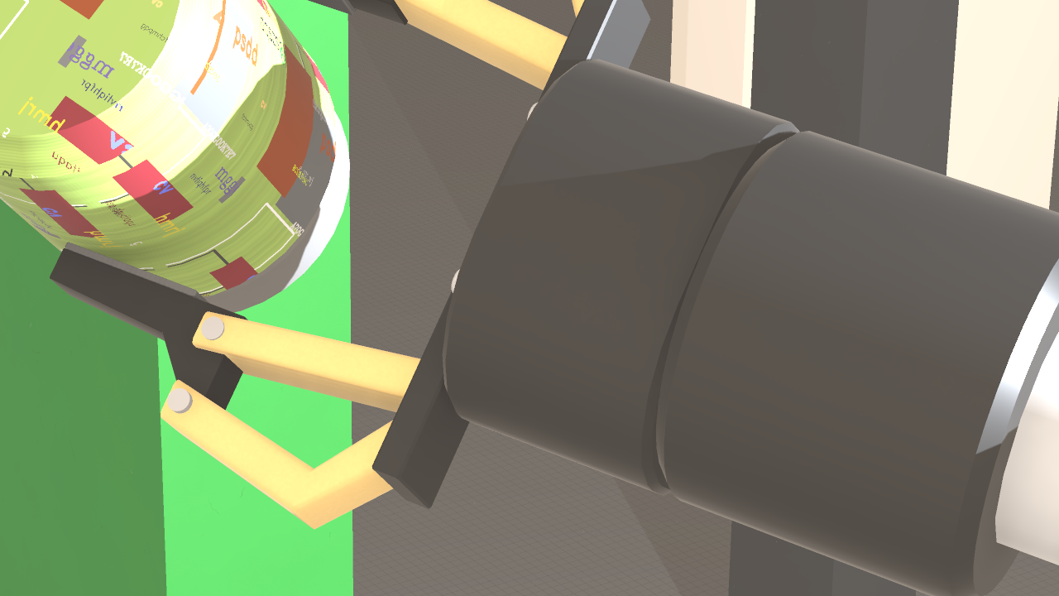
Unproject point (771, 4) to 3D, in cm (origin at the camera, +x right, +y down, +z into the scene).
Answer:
(21.5, -26.0, 262.7)

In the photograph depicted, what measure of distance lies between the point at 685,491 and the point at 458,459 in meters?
2.816

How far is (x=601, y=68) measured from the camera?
546 millimetres

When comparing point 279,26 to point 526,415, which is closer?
point 526,415

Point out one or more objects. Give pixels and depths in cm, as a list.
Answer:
- jar [171, 139]: 54.1 cm

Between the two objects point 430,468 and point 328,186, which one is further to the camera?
point 328,186

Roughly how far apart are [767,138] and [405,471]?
0.292 ft

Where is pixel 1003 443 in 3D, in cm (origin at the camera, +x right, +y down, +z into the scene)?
(7.9, 2.4, 49.5)

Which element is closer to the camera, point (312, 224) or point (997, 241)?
point (997, 241)

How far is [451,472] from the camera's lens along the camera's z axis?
330.9 cm

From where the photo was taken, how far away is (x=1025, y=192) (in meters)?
4.000

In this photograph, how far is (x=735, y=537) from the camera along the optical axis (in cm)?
284.4

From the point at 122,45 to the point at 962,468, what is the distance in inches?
6.66

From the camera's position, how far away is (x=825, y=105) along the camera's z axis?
2.593m

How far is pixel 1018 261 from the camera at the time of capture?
0.501 meters

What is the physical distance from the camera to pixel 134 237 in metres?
0.568

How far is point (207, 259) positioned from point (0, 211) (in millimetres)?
987

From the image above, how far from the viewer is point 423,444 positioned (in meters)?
0.542
